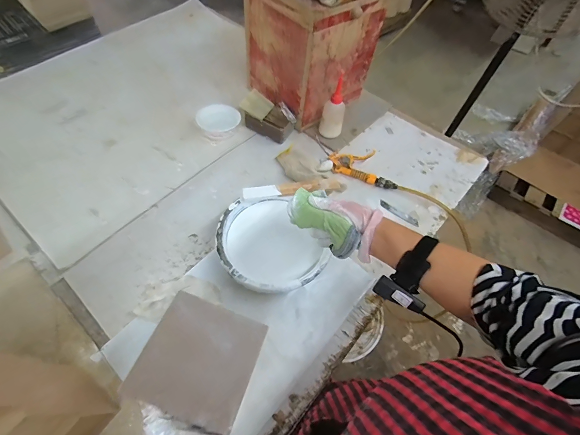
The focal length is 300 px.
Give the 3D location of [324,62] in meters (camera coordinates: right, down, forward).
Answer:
(0.082, -0.370, 0.719)

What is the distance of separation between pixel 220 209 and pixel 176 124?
0.30 meters

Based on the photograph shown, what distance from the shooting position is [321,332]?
0.57 metres

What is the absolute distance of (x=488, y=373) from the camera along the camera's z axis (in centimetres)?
24.3

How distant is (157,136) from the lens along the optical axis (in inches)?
31.31

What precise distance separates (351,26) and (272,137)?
0.32m

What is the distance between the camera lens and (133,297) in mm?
590

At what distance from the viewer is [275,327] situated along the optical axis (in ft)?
1.85

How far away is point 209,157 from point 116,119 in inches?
11.78

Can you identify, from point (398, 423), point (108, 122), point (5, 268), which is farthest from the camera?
point (108, 122)

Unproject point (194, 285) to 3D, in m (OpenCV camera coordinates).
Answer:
(-0.188, 0.135, 0.596)

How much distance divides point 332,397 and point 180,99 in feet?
2.90

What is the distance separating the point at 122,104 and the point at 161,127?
0.18 meters

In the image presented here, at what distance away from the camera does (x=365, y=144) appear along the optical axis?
85.5 centimetres

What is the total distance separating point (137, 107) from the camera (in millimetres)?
861

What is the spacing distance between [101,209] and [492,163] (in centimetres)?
179.4

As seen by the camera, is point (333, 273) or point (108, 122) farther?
point (108, 122)

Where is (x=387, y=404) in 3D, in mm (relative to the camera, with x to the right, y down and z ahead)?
(84, 161, 260)

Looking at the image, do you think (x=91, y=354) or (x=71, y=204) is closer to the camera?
(x=91, y=354)

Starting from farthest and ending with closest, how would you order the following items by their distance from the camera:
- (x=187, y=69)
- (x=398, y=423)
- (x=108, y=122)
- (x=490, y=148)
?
(x=490, y=148), (x=187, y=69), (x=108, y=122), (x=398, y=423)

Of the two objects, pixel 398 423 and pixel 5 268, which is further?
pixel 5 268

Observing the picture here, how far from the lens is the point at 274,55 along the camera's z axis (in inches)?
30.03

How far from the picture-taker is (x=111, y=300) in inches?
23.13
